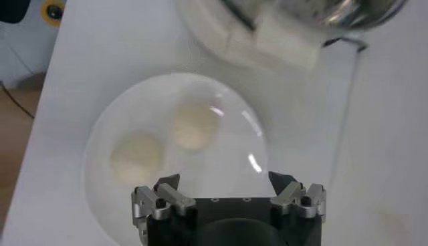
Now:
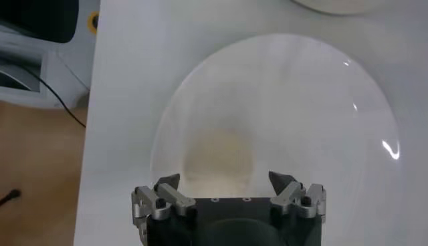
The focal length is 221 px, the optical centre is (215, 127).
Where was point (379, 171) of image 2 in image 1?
[251, 176]
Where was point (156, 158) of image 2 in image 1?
[88, 150]
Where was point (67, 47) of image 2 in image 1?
[15, 29]
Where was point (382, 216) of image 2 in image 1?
hidden
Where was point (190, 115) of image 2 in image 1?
[119, 122]
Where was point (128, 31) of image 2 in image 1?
[80, 52]
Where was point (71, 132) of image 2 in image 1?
[5, 112]
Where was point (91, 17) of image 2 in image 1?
[45, 4]
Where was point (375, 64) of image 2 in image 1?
[261, 104]
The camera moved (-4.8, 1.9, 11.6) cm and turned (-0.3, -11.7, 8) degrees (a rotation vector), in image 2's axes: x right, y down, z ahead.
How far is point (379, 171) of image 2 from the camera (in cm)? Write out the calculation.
In image 1: (251, 176)
Lens distortion: small
With the camera's turn undone = (251, 176) rotated by (0.3, 11.7, -8) degrees = (306, 169)
Shift in x = 306 - 379 = -73 px
Pixels from centre = 306 - 215 = 91 px
Depth = (focal length × move right - pixels from centre × move ahead) / shift = (221 × (-4.8) - 91 × 11.6) / (-73) = (-1060.8 - 1055.6) / (-73) = -2116.4 / (-73) = 29.0 cm
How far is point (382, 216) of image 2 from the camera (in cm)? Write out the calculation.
In image 1: hidden, so can't triangulate
Estimated depth ≈ 29.7 cm
